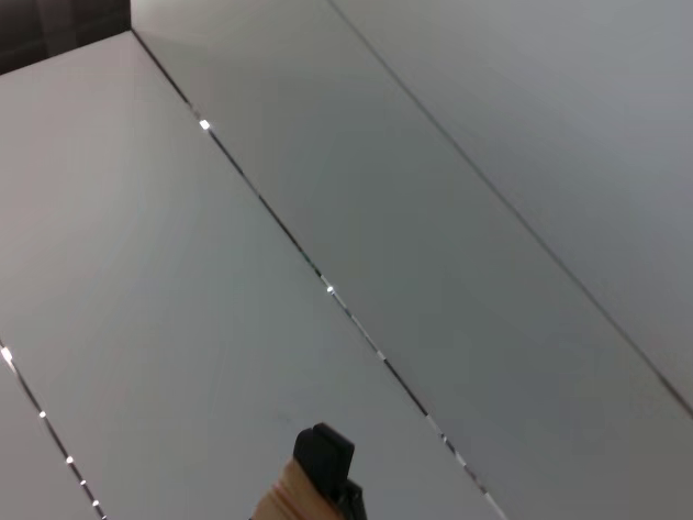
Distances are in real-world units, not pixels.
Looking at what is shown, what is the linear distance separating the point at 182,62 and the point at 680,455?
0.897 meters

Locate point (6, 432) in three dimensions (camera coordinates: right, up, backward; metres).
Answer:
(-0.400, -0.203, -0.793)

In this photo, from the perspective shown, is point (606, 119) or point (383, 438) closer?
point (606, 119)

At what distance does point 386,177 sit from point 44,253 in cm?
46.8

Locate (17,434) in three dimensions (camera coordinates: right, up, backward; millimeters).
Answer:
(-388, -206, -796)

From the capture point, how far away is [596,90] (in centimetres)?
73.1

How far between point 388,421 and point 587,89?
1.596ft

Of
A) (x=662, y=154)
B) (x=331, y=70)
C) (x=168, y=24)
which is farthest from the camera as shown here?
(x=168, y=24)

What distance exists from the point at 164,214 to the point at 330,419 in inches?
14.68

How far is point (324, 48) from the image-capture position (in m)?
0.919

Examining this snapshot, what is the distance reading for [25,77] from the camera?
3.286ft

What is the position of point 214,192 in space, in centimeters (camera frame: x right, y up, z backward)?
(-19.5, 9.9, -99.0)

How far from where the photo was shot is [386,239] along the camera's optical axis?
0.935 m

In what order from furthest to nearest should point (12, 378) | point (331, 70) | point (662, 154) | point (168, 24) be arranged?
1. point (168, 24)
2. point (331, 70)
3. point (12, 378)
4. point (662, 154)

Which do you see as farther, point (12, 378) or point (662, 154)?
point (12, 378)

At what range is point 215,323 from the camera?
35.73 inches

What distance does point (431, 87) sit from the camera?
0.849m

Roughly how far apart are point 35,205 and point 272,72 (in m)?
0.377

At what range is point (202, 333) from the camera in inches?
35.34

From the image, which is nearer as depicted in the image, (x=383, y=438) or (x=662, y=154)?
(x=662, y=154)

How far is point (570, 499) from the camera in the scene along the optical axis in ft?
2.851

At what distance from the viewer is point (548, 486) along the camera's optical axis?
876 millimetres

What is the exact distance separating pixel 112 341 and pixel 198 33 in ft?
1.570
